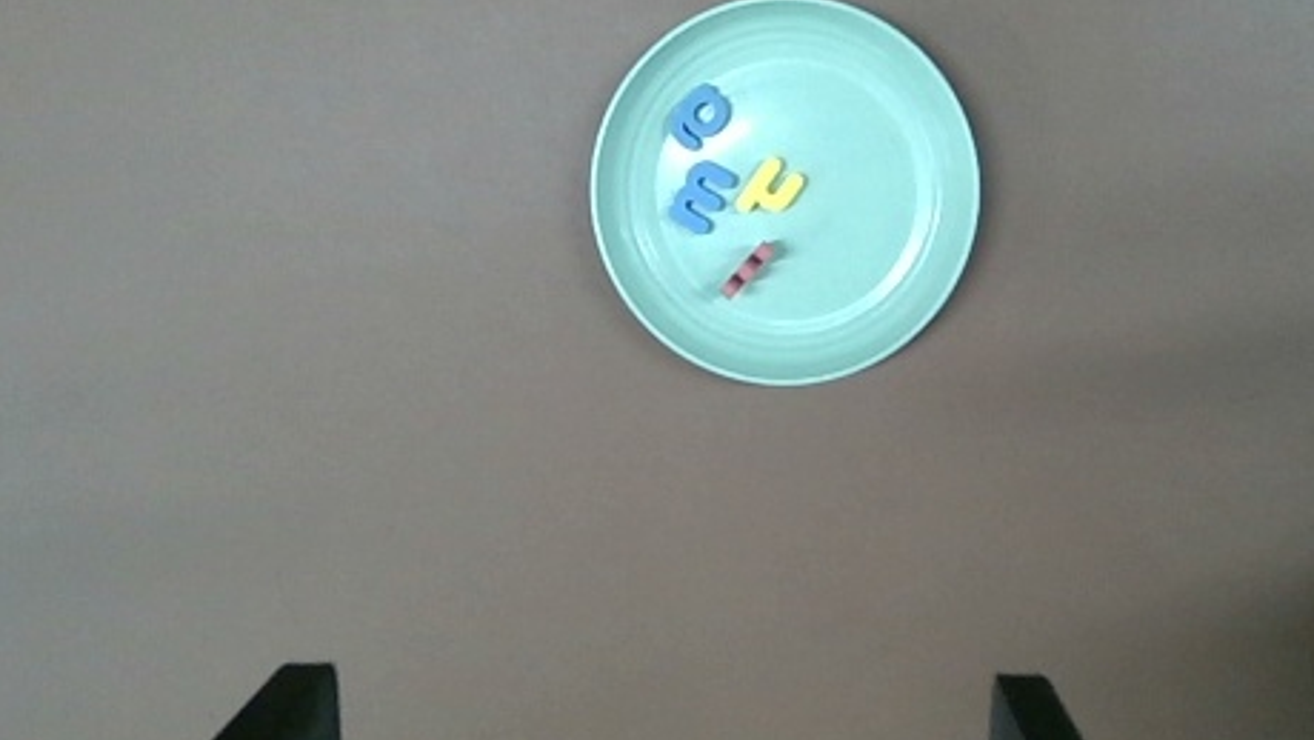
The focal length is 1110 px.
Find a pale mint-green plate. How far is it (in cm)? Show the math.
Position in the image: (832, 95)
Endpoints: (592, 190), (978, 190)
Span in the image = 978 - 592 = 386 px
Real span ≈ 19.8 cm
Distance = focal length * real span / span in the image = 1110 * 19.8 / 386 = 56.9 cm
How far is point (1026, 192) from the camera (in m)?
0.578
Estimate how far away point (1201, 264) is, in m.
0.574
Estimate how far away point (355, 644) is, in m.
0.658
